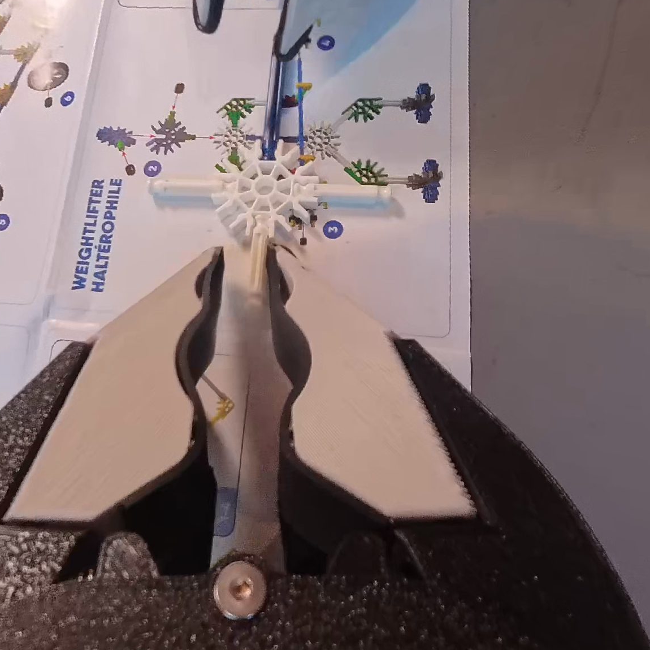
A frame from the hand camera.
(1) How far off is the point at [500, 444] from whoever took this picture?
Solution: ~3.2 in
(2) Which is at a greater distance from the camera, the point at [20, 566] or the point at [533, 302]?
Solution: The point at [533, 302]
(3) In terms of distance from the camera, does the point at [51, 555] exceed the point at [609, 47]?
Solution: No
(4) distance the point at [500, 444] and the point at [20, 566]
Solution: ~2.9 in
